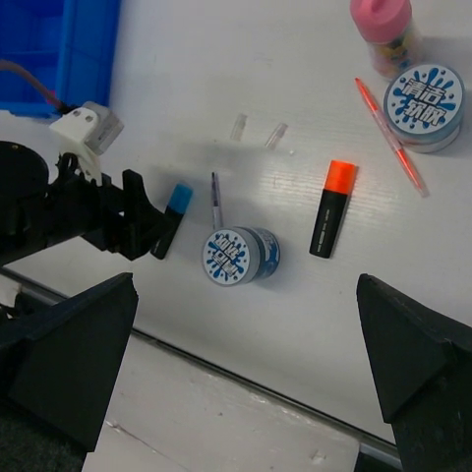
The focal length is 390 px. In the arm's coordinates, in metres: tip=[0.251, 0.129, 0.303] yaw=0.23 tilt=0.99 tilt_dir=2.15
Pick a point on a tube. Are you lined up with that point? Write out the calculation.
Tube: at (384, 22)
Spot straight below the gripper: (383, 260)
Error right in the picture ≈ 0.027 m
Error up in the picture ≈ 0.181 m
Picture right, in the arm's axes = (cos(yaw), sin(yaw)) = (cos(0.23), sin(0.23)) = (0.974, 0.228)
Picture up, in the arm's axes = (-sin(yaw), cos(yaw)) = (-0.228, 0.974)
Move = error right · picture right + error up · picture up = 0.027 · (0.974, 0.228) + 0.181 · (-0.228, 0.974) = (-0.015, 0.182) m
Target = tip + move = (0.251, 0.129) + (-0.015, 0.182) = (0.236, 0.311) m
Length of the move = √((-0.015)² + 0.182²) = 0.183 m
Lined up (within 0.02 m)? 0.183 ≥ 0.02, so no
